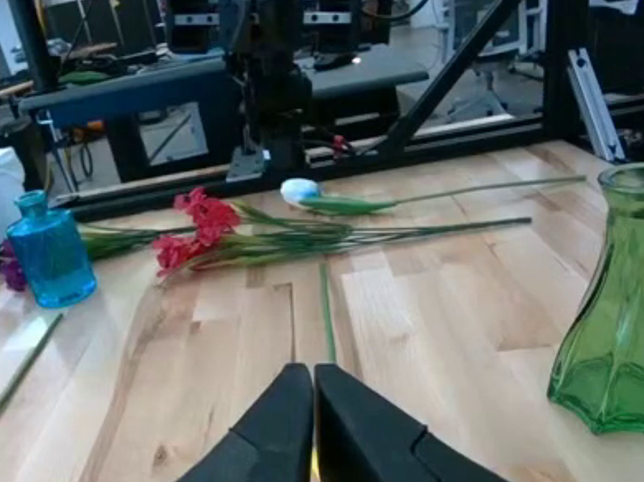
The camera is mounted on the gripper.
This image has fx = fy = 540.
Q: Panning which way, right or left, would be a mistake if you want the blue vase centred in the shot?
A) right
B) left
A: A
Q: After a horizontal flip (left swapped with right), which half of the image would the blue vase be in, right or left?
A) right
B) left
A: A
